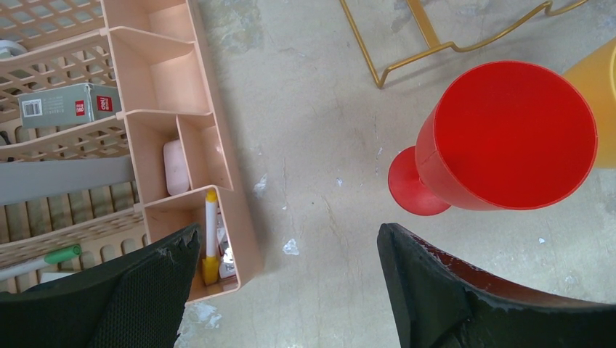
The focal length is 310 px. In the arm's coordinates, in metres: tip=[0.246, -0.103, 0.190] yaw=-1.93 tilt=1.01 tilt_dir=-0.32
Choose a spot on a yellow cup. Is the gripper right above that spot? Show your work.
Yellow cup: at (591, 76)
Going straight down, the gripper lands at: (315, 232)
Error right in the image ≈ 0.166 m
Error up in the image ≈ 0.087 m
Image right, in the arm's axes = (cos(yaw), sin(yaw)) = (cos(-1.93), sin(-1.93)) = (-0.352, -0.936)
Image up, in the arm's axes = (-sin(yaw), cos(yaw)) = (0.936, -0.352)
Move = error right * image right + error up * image up = 0.166 * (-0.352, -0.936) + 0.087 * (0.936, -0.352) = (0.023, -0.186) m
Goal = tip + move = (0.246, -0.103) + (0.023, -0.186) = (0.269, -0.289) m
Length of the move = sqrt(0.023^2 + (-0.186)^2) = 0.187 m
Lined up (within 0.02 m)? 0.187 >= 0.02, so no
